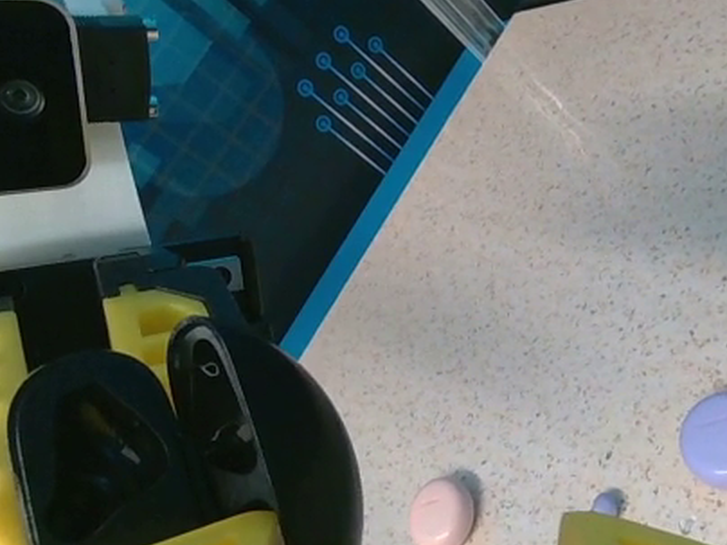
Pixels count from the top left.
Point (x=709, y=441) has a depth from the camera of 33.6 centimetres.
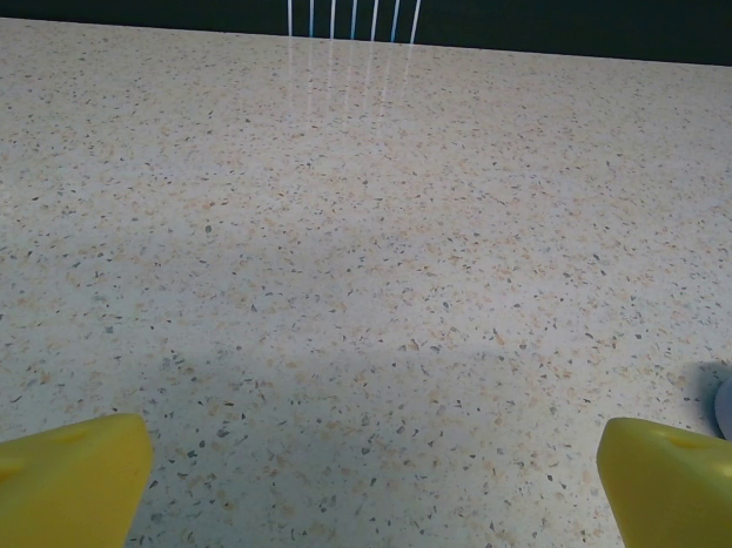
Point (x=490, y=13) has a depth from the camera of 40.9 centimetres.
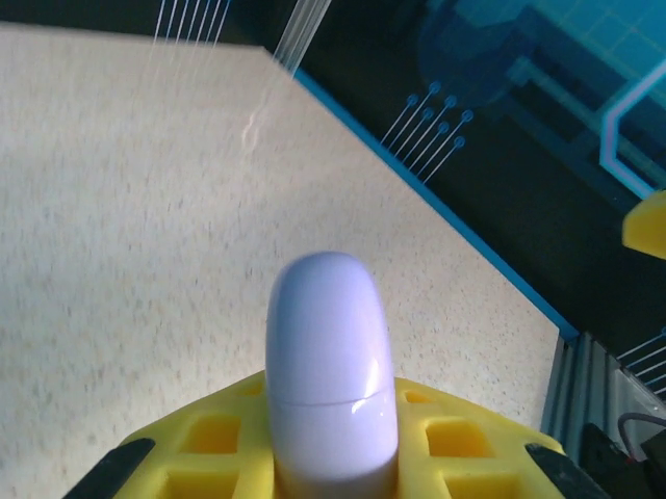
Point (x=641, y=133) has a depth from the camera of 54.4 centimetres.
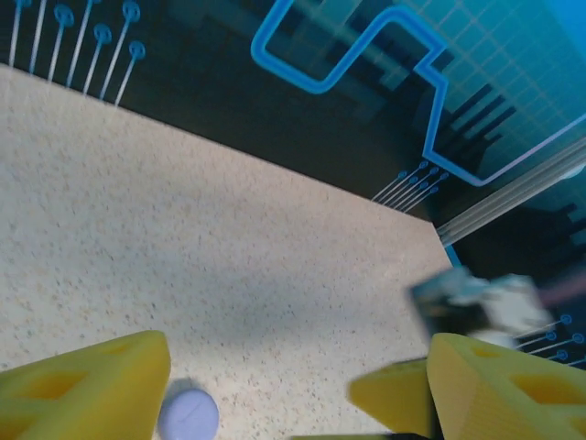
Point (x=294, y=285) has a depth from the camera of 47.6 centimetres.
